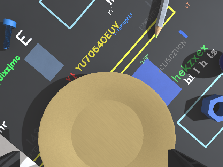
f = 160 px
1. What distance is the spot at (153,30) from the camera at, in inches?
About 8.7 inches.
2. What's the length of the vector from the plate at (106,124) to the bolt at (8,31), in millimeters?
About 185 millimeters.
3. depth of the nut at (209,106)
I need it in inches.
About 8.3 inches.
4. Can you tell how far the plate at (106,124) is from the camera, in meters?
About 0.224 meters.
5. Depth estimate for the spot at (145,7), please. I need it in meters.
About 0.220 meters.
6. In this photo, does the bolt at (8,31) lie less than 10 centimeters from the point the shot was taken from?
No.
